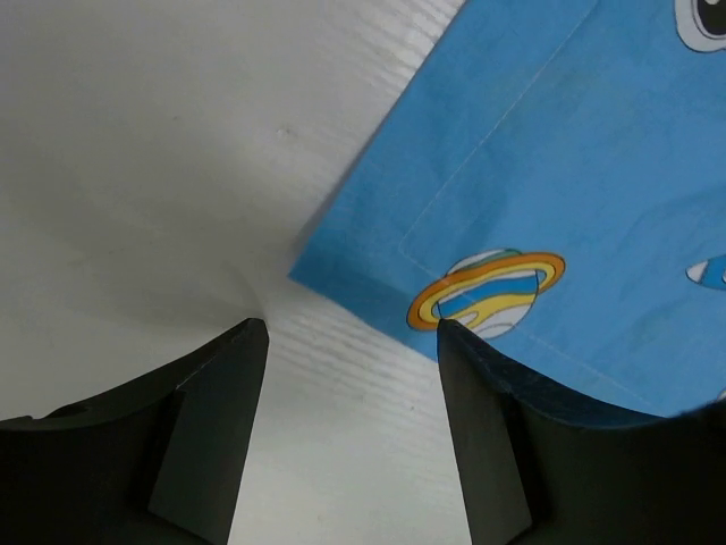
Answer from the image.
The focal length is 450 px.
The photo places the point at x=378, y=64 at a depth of 124 mm.
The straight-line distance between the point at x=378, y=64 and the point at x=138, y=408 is 105 mm.
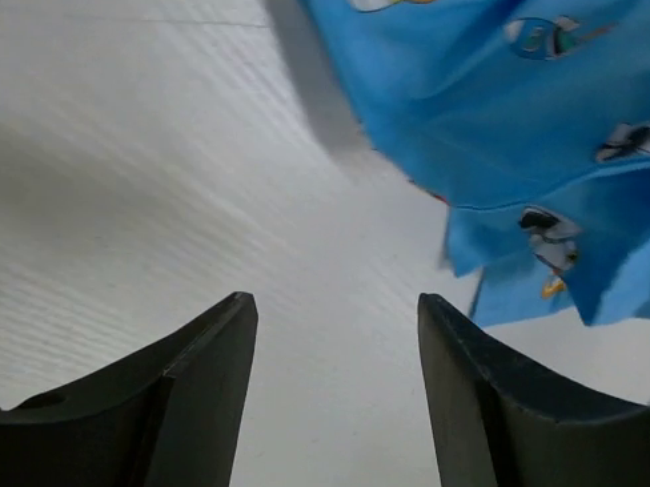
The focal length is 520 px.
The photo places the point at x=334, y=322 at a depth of 234 mm.
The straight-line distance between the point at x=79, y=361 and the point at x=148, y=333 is 23 mm.
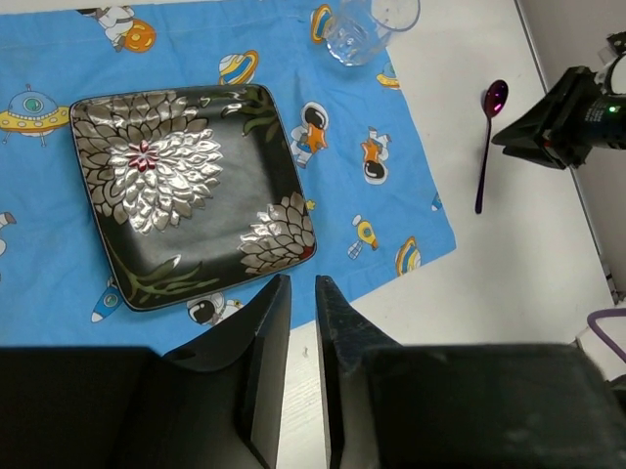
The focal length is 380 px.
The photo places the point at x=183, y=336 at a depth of 357 mm.
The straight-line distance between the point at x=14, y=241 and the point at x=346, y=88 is 375 mm.
